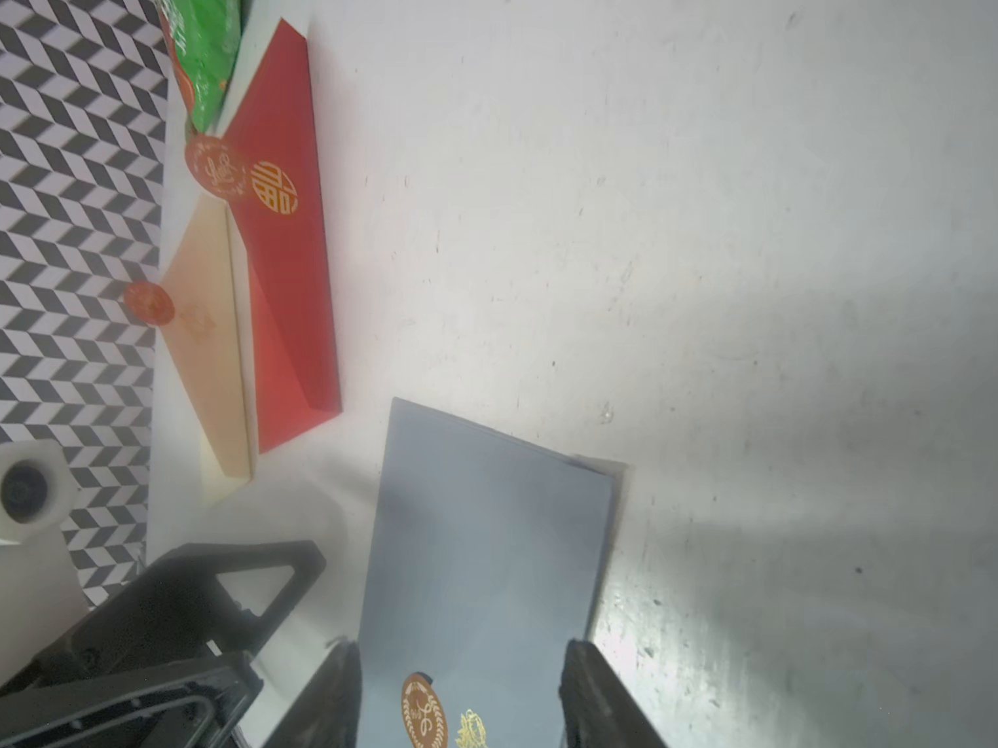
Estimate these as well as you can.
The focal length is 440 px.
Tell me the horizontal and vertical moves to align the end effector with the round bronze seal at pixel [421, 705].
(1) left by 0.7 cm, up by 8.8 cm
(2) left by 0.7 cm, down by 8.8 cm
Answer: (2)
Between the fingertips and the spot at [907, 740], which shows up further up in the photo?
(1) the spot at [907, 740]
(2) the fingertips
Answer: (2)
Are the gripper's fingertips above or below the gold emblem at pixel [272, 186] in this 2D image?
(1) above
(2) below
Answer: (2)
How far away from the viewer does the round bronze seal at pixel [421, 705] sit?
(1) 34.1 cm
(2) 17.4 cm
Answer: (2)
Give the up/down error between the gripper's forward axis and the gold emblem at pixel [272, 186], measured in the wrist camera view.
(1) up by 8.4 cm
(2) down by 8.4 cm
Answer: (1)
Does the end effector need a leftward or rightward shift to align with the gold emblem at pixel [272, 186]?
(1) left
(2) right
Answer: (1)
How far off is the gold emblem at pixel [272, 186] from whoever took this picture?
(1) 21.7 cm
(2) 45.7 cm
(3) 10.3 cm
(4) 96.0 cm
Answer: (1)
